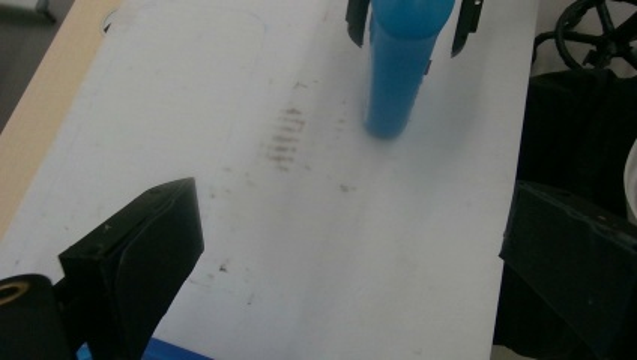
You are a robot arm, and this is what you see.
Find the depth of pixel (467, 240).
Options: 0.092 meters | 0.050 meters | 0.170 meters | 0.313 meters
0.313 meters
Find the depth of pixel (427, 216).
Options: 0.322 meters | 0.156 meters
0.322 meters
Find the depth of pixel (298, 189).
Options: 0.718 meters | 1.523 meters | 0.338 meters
0.338 meters
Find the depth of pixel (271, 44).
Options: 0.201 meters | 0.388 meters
0.388 meters
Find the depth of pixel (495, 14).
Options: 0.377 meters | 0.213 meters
0.377 meters
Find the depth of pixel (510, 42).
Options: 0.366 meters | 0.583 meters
0.366 meters
